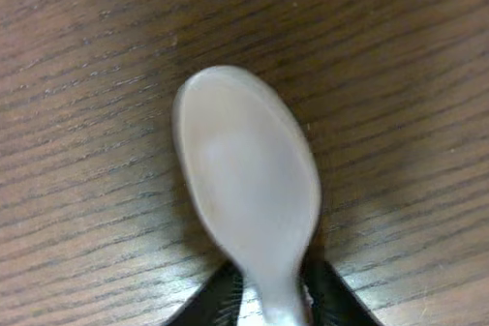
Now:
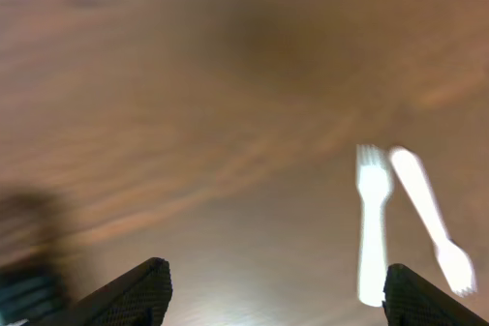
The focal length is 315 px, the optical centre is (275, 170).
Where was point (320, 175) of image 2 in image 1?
out of view
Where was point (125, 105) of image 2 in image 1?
out of view
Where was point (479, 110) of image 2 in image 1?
out of view
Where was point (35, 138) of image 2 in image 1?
out of view
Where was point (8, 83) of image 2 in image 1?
out of view
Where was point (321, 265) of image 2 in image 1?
[444, 159]
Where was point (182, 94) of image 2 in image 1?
out of view
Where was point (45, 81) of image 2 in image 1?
out of view
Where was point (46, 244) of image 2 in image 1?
out of view
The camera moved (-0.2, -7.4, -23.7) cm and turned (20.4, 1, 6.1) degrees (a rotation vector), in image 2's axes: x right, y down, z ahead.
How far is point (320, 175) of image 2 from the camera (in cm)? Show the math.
Match in image 1: out of view, so can't triangulate
Depth: about 32.5 cm
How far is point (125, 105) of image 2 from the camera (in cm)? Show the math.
Match in image 1: out of view, so can't triangulate
Depth: about 32.8 cm
